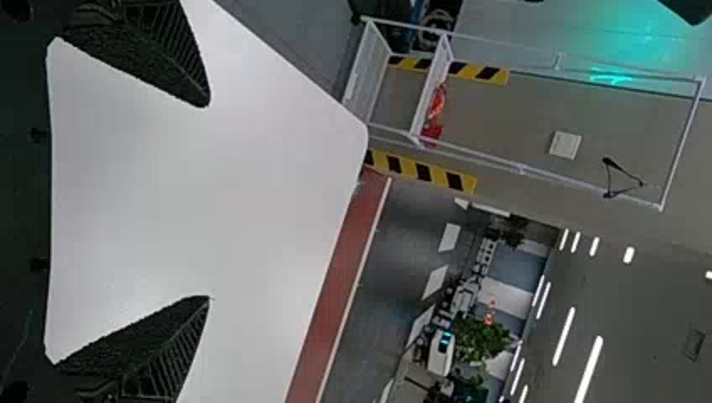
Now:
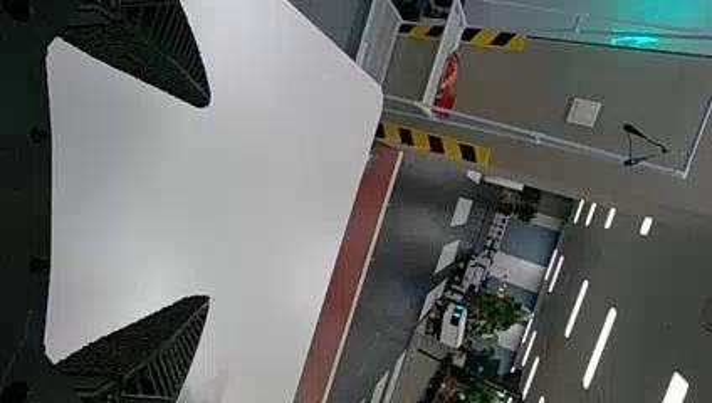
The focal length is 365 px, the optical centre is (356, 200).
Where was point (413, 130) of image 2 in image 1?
[401, 158]
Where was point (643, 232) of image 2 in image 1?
[627, 261]
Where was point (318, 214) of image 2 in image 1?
[302, 250]
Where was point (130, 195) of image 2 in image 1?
[115, 241]
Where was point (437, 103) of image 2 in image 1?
[424, 133]
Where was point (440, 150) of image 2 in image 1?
[427, 178]
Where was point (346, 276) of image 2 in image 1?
[333, 302]
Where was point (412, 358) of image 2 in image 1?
[398, 386]
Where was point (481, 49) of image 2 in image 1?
[467, 82]
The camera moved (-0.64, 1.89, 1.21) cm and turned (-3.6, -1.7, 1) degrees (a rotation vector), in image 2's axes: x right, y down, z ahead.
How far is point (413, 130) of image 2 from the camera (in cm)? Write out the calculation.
Match in image 1: (401, 158)
Lens distortion: small
Without the rotation = (401, 158) rotated by (3.6, 1.7, -1) degrees = (412, 133)
Disparity in y = 133 - 130 = 3 px, too small to triangulate
Depth by eye ≈ 213.4 cm
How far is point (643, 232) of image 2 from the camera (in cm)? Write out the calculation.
Match in image 1: (627, 261)
Lens distortion: small
Without the rotation = (627, 261) rotated by (3.6, 1.7, -1) degrees = (643, 234)
Disparity in y = 234 - 232 = 2 px, too small to triangulate
Depth by eye ≈ 522.0 cm
